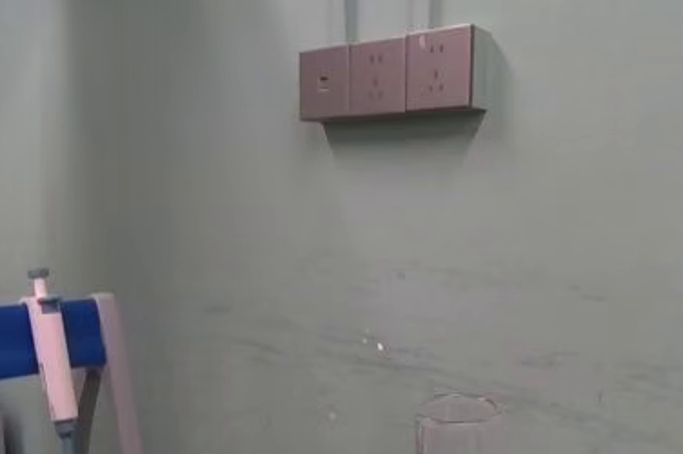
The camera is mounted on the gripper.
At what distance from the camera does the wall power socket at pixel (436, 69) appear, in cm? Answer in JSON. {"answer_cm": 79.1}
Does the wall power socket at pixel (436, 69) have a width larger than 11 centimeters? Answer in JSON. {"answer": false}
